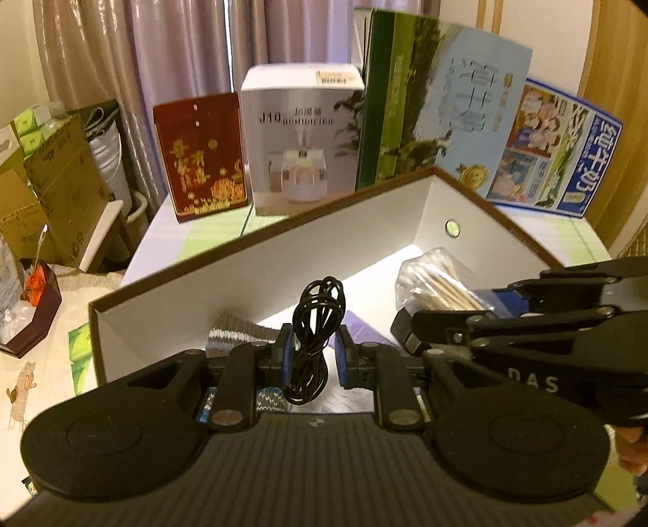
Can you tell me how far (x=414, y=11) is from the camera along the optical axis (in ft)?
2.784

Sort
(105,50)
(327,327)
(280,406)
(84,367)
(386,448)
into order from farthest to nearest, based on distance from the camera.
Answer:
(105,50), (84,367), (280,406), (327,327), (386,448)

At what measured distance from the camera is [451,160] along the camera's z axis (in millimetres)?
348

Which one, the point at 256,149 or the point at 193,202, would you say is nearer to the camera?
the point at 256,149

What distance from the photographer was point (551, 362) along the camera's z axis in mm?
67

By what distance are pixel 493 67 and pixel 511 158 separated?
0.582ft

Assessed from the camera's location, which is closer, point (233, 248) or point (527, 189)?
point (233, 248)

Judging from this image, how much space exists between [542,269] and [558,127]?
0.953 ft

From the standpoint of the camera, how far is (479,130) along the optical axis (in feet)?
1.025

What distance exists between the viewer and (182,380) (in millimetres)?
74

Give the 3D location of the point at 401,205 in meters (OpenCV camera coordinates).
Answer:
(0.089, -0.053, 0.301)

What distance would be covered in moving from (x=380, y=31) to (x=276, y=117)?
0.147 metres

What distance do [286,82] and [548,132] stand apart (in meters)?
0.393

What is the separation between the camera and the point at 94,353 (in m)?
0.145

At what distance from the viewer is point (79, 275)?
0.664 meters

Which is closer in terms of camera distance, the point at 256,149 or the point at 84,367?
the point at 256,149

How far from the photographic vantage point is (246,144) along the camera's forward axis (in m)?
0.328

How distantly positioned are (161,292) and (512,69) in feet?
1.387

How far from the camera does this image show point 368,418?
0.061 meters

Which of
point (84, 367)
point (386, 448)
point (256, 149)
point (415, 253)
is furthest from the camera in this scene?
point (84, 367)

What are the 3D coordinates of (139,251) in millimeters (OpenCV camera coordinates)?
(-241, -8, 361)

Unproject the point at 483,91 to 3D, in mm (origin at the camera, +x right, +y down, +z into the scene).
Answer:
(195, -192, 272)

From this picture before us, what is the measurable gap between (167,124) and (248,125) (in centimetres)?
10.0
